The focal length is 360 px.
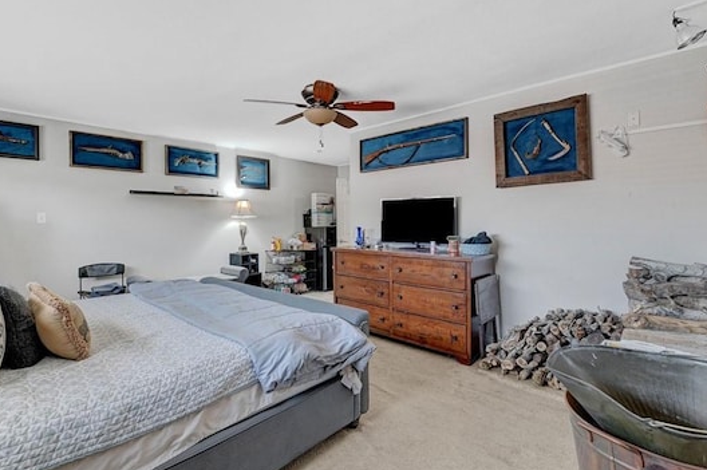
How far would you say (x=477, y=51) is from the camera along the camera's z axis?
8.34 ft

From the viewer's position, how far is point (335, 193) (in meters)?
7.09

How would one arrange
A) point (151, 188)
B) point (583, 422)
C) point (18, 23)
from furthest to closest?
1. point (151, 188)
2. point (18, 23)
3. point (583, 422)

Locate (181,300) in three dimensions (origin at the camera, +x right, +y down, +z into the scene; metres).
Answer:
(-1.19, 0.45, 2.48)

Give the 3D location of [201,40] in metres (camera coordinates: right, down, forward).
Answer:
(-0.99, -1.26, 2.29)

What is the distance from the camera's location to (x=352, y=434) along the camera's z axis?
7.05 ft

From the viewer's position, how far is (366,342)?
216cm

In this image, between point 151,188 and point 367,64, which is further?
point 151,188

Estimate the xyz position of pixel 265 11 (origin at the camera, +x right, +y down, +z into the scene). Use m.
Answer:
(-0.49, -1.26, 1.98)

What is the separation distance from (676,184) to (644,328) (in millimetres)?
1135

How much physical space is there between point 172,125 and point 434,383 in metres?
3.96

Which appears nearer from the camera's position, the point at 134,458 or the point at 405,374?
the point at 134,458

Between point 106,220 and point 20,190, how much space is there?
0.82 m

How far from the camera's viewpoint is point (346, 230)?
21.6 feet

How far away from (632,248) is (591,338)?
2.50 ft

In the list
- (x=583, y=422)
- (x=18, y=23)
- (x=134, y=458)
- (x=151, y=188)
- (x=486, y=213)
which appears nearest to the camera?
(x=583, y=422)

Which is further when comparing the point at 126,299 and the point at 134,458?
the point at 126,299

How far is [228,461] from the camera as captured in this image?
60.9 inches

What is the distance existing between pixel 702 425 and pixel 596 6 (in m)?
2.23

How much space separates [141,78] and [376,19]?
6.60 ft

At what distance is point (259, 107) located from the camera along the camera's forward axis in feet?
11.9

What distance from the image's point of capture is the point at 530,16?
2.12m

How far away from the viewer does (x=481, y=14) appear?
207cm
